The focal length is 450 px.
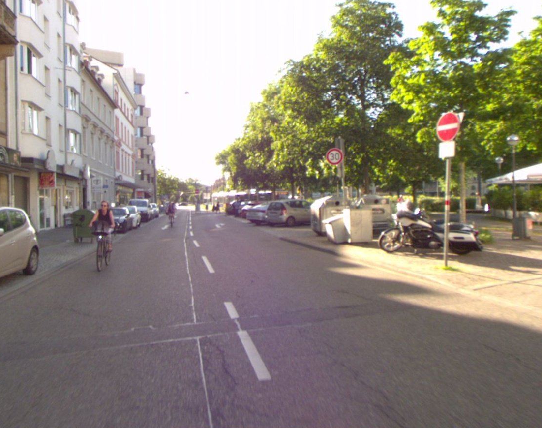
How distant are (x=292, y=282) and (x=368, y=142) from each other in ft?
43.3

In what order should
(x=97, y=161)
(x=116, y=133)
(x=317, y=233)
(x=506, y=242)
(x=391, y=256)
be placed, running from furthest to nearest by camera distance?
(x=116, y=133), (x=97, y=161), (x=317, y=233), (x=506, y=242), (x=391, y=256)

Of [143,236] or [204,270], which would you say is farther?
[143,236]

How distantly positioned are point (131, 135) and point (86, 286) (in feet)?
172

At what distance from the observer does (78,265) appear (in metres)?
12.3

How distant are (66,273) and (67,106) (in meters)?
19.4

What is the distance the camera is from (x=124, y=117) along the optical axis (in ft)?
170

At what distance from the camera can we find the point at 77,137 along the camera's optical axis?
95.3ft

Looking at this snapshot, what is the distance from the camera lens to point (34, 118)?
2046 centimetres

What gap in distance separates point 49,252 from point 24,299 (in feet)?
24.7

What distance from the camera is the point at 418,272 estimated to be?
31.4ft

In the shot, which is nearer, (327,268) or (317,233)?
(327,268)

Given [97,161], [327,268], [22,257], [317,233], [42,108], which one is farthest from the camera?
[97,161]

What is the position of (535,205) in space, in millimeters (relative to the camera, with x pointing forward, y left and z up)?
(22394, -11791, 416)

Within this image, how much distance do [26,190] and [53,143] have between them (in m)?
3.52

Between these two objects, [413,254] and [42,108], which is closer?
[413,254]

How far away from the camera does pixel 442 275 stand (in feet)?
30.7

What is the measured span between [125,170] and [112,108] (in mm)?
10334

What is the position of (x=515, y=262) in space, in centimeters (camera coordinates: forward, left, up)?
(1093, -534, -110)

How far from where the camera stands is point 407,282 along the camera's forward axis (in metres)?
8.83

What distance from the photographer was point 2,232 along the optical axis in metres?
8.37

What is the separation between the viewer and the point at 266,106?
37137 mm

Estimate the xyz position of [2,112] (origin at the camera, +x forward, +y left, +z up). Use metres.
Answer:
(17.42, 11.42, 4.27)
